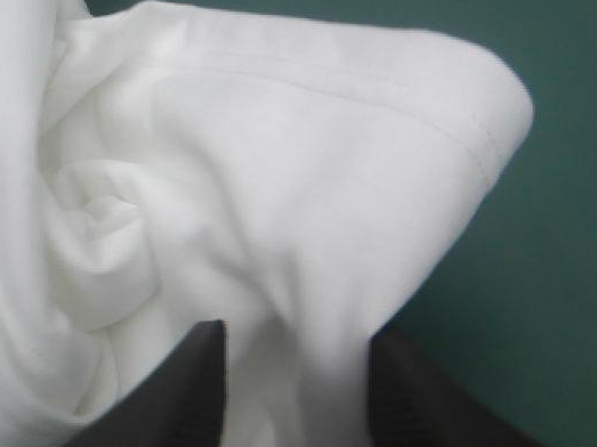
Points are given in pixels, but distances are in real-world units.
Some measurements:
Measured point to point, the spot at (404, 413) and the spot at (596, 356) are 14 cm apart.
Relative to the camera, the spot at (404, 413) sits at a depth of 9 cm.
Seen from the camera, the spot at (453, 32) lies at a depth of 22 cm.
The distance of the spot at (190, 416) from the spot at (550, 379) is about 16 cm.
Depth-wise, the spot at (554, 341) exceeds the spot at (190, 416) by 11 cm.
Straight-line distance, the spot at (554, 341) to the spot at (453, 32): 12 cm.
